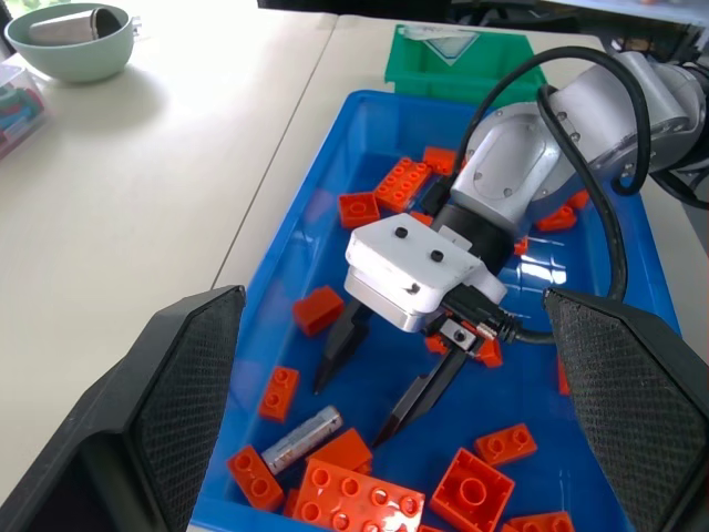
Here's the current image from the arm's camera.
| the battery at (301, 438) depth from viewpoint | 22.2 centimetres. |
| proximity winner the point at (668, 186) vs the point at (442, 494) | The point at (442, 494). |
| the point at (443, 339) depth from viewpoint | 19.6 centimetres. |
